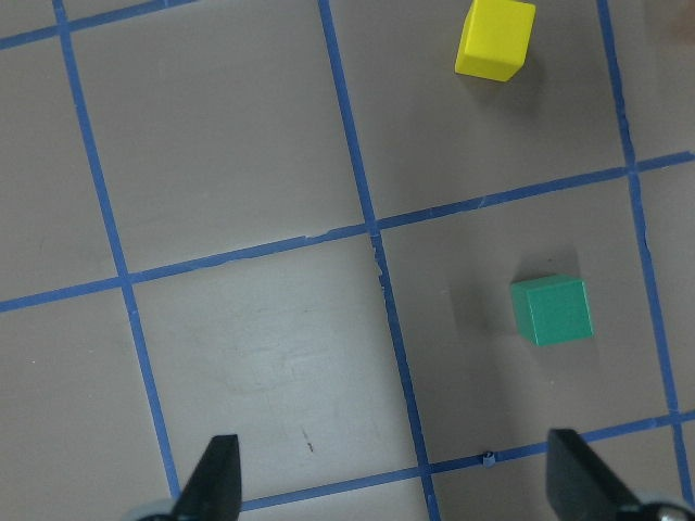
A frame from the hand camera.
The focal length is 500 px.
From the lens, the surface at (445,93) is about 45.7cm away.
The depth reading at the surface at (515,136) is 45.8cm.
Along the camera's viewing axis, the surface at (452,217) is 46.4cm out.
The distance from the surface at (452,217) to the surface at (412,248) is 4.6cm.
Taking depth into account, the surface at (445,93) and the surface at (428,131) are 3.7cm apart.
